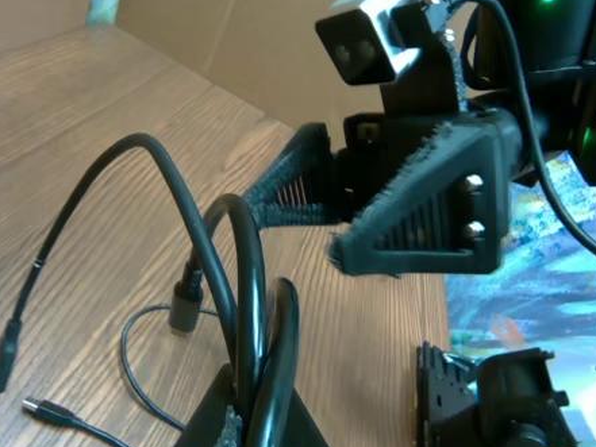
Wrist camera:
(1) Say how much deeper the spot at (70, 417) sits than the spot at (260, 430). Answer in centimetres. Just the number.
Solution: 27.3
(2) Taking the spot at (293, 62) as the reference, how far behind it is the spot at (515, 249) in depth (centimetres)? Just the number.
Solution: 13.0
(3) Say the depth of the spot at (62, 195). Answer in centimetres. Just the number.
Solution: 50.1
